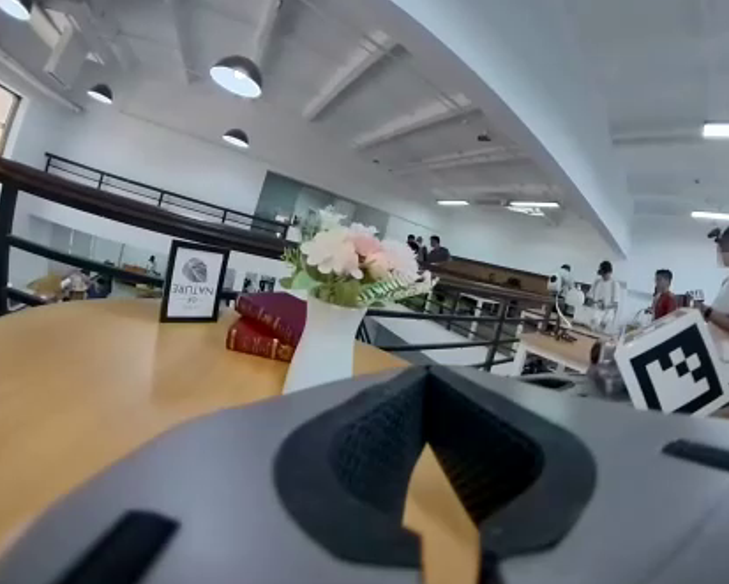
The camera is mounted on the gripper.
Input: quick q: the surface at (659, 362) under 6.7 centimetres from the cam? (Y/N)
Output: N
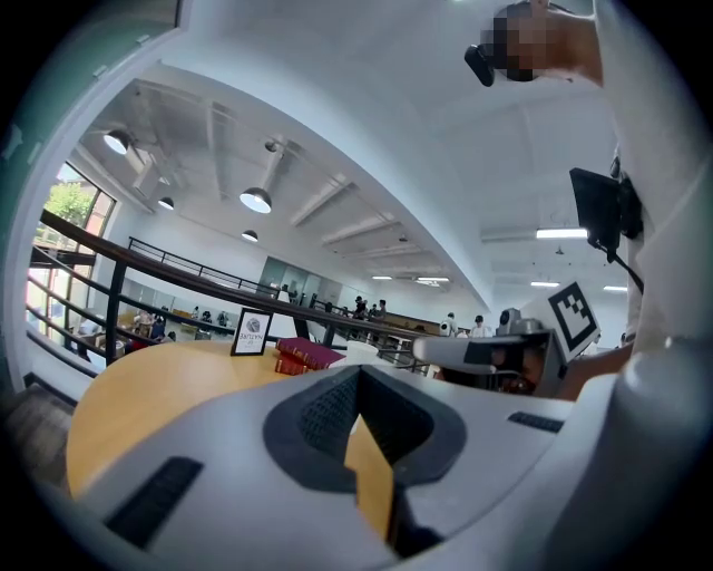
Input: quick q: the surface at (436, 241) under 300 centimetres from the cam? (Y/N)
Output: Y
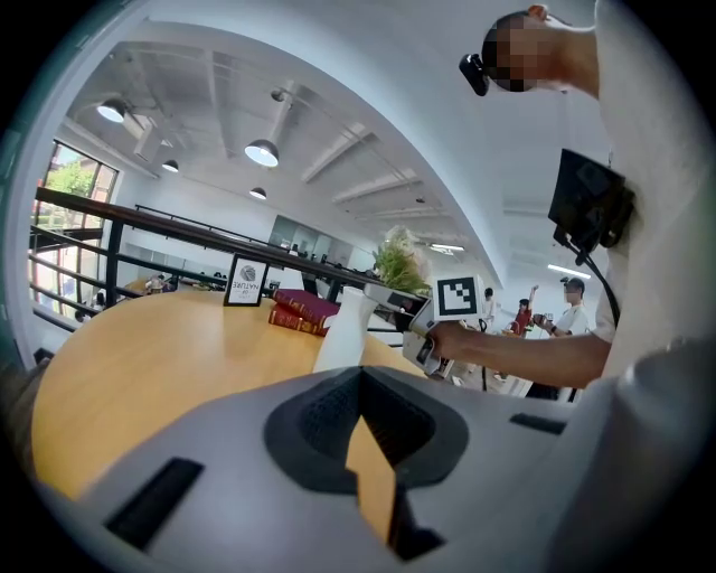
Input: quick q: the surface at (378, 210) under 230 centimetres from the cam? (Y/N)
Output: N
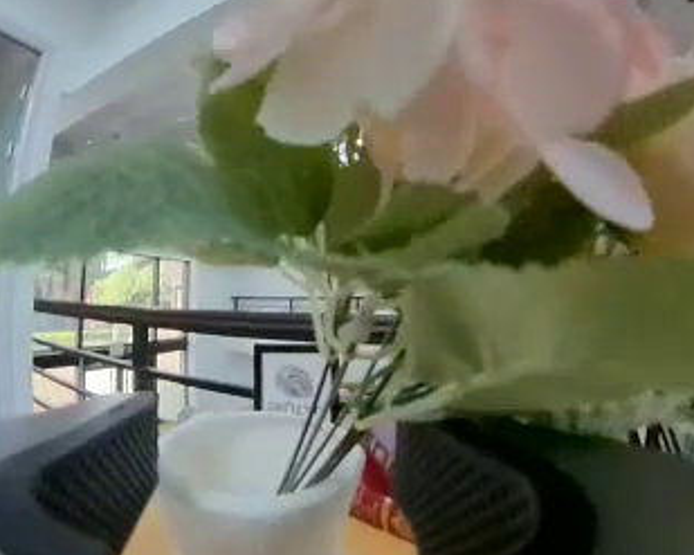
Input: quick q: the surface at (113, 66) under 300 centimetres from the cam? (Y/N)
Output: Y
